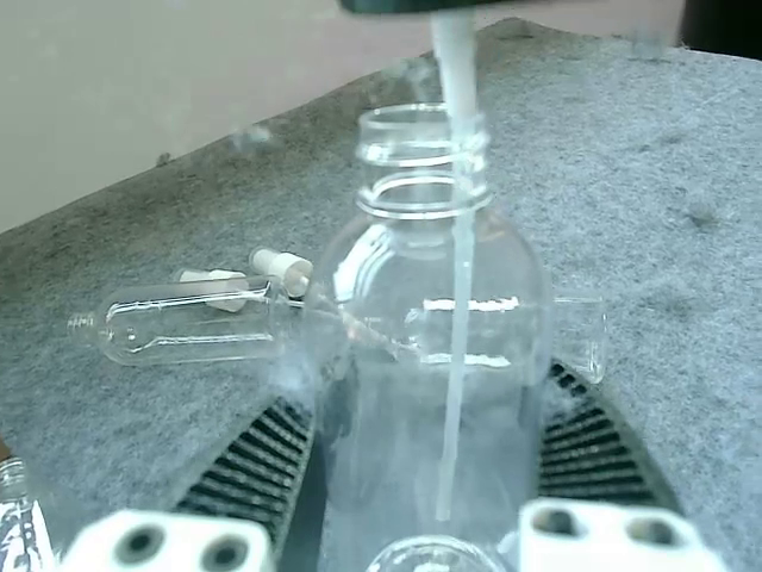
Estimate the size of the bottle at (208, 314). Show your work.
Physical span ≈ 13.4 cm
Endpoints: (68, 323), (293, 310)
Span in pixels = √((293 − 68)² + (323 − 310)²) = 225 px
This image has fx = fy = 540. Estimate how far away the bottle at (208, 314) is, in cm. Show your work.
Distance = focal length × physical span ÷ span in pixels = 540 × 13.4 ÷ 225 = 32.2 cm
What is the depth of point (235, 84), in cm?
47.6
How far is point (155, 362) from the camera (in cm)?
28.2
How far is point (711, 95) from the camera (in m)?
0.46
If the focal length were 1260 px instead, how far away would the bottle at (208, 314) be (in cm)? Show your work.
Distance = focal length × physical span ÷ span in pixels = 1260 × 13.4 ÷ 225 = 75.0 cm
